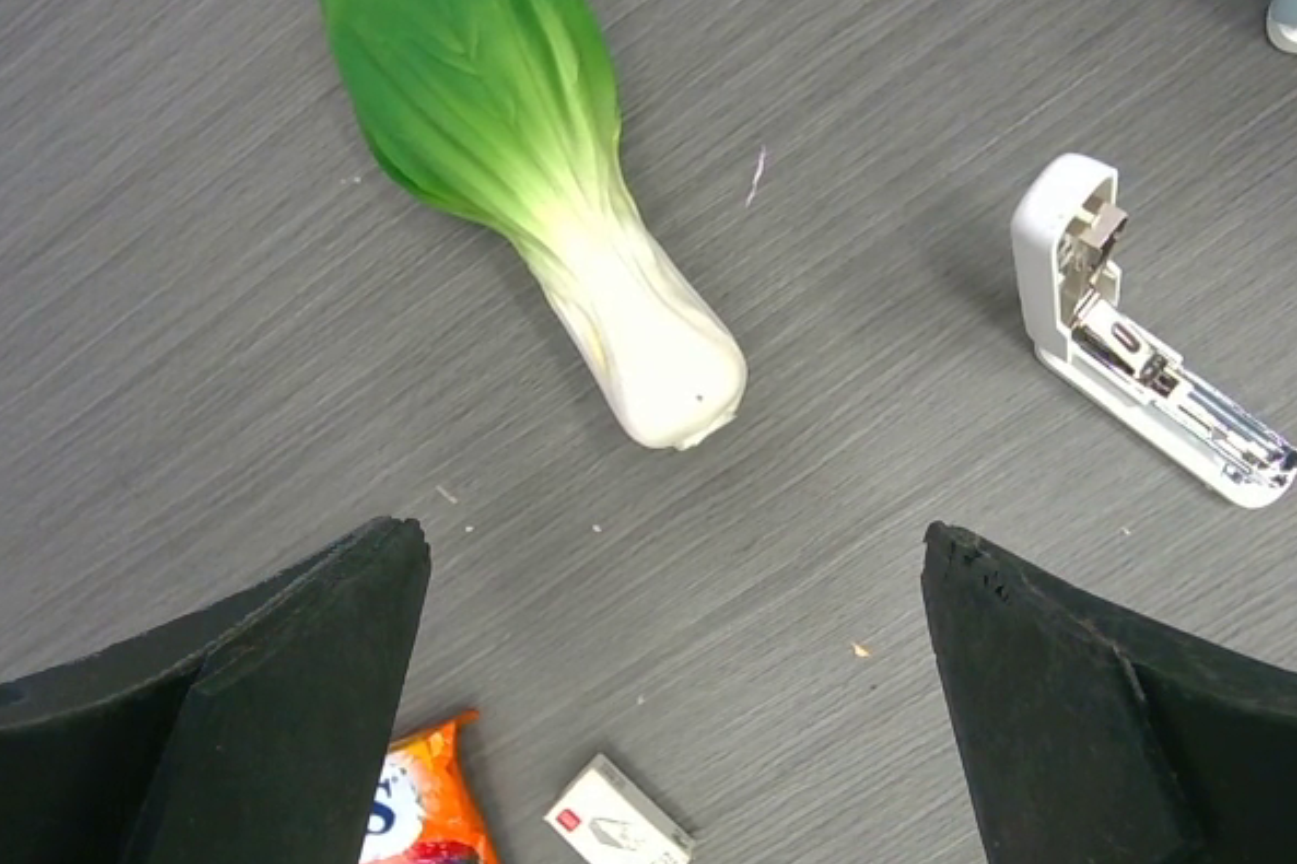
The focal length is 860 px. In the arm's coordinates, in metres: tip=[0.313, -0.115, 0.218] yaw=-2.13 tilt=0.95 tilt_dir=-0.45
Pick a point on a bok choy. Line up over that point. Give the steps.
Bok choy: pixel (462, 31)
Spot straight below the gripper: (751, 513)
Offset right in the picture ≈ -0.096 m
Offset up in the picture ≈ 0.171 m
Picture right, in the arm's axes = (cos(yaw), sin(yaw)) = (cos(-2.13), sin(-2.13)) = (-0.531, -0.848)
Picture up, in the arm's axes = (-sin(yaw), cos(yaw)) = (0.848, -0.531)
Move = offset right · picture right + offset up · picture up = -0.096 · (-0.531, -0.848) + 0.171 · (0.848, -0.531) = (0.196, -0.009) m
Target = tip + move = (0.313, -0.115) + (0.196, -0.009) = (0.509, -0.124) m
Distance to move = √(0.196² + (-0.009)²) = 0.196 m
Lined up before the move (within 0.02 m)? 0.196 ≥ 0.02, so no
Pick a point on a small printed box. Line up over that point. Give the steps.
Small printed box: pixel (604, 814)
Spot straight below the gripper: (751, 513)
Offset right in the picture ≈ -0.057 m
Offset up in the picture ≈ -0.118 m
Picture right, in the arm's axes = (cos(yaw), sin(yaw)) = (cos(-2.13), sin(-2.13)) = (-0.531, -0.848)
Picture up, in the arm's axes = (-sin(yaw), cos(yaw)) = (0.848, -0.531)
Move = offset right · picture right + offset up · picture up = -0.057 · (-0.531, -0.848) + (-0.118) · (0.848, -0.531) = (-0.070, 0.111) m
Target = tip + move = (0.313, -0.115) + (-0.070, 0.111) = (0.243, -0.004) m
Distance to move = √((-0.070)² + 0.111²) = 0.131 m
Lined up before the move (within 0.02 m)? 0.131 ≥ 0.02, so no
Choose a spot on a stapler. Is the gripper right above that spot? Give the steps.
Stapler: pixel (1066, 228)
Spot straight below the gripper: (751, 513)
Offset right in the picture ≈ 0.092 m
Offset up in the picture ≈ 0.079 m
Picture right, in the arm's axes = (cos(yaw), sin(yaw)) = (cos(-2.13), sin(-2.13)) = (-0.531, -0.848)
Picture up, in the arm's axes = (-sin(yaw), cos(yaw)) = (0.848, -0.531)
Move = offset right · picture right + offset up · picture up = 0.092 · (-0.531, -0.848) + 0.079 · (0.848, -0.531) = (0.018, -0.120) m
Target = tip + move = (0.313, -0.115) + (0.018, -0.120) = (0.331, -0.235) m
Distance to move = √(0.018² + (-0.120)²) = 0.121 m
Lined up (within 0.02 m)? 0.121 ≥ 0.02, so no
